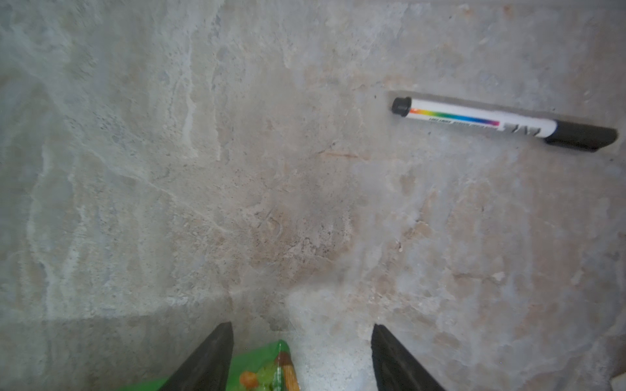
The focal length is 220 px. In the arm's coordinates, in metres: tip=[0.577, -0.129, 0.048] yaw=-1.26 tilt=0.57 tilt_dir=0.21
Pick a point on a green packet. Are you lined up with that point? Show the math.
Green packet: at (261, 369)
Spot straight below the gripper: (296, 307)
Offset right in the picture ~ -0.019 m
Offset up in the picture ~ -0.026 m
Picture right, in the arm's axes = (cos(yaw), sin(yaw)) = (cos(-1.26), sin(-1.26)) = (0.306, -0.952)
Picture up, in the arm's axes = (-sin(yaw), cos(yaw)) = (0.952, 0.306)
Move = offset right * picture right + offset up * picture up = -0.019 * (0.306, -0.952) + (-0.026) * (0.952, 0.306) = (-0.031, 0.010) m
New position = tip + move = (0.577, -0.129) + (-0.031, 0.010) = (0.546, -0.119) m
Distance to move = sqrt((-0.031)**2 + 0.010**2) = 0.033 m
Lined up (within 0.02 m)? 0.033 >= 0.02, so no
